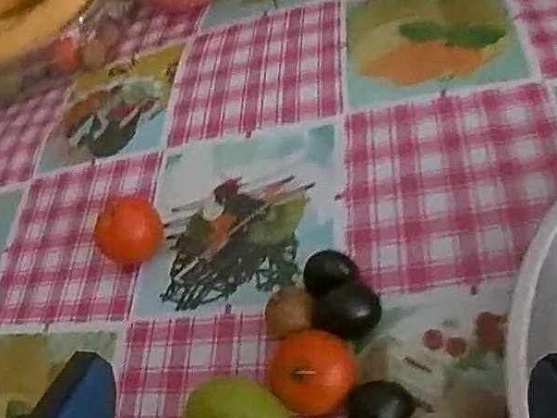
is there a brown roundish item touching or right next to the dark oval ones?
Yes, there is
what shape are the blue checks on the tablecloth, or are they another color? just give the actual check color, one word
Pink
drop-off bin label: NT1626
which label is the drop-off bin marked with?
Label NT1626
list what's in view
Orange round fruits, dark oval items, a small brown round item, a green fruit, something yellow at the top left, part of a white rounded container and a patterned tablecloth.
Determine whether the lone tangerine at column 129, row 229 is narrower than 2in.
Yep.
